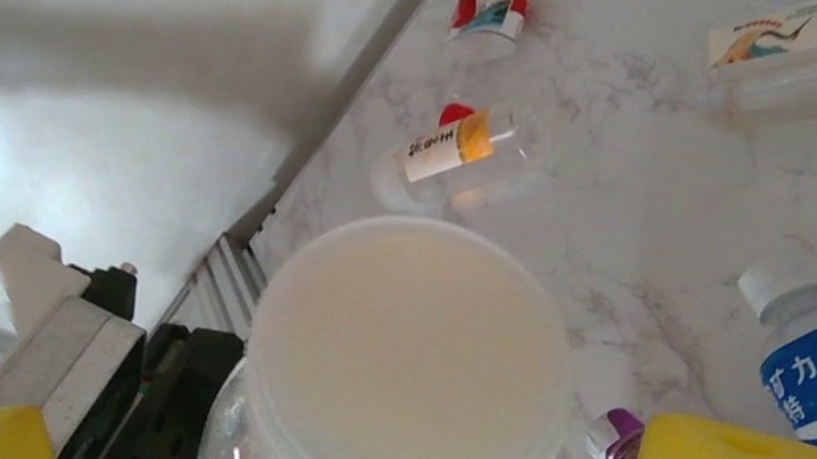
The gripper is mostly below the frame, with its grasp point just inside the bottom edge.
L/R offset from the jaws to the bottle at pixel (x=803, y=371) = right 7.6 inches
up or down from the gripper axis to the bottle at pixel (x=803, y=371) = down
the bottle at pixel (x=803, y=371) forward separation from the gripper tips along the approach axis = 5.5 inches
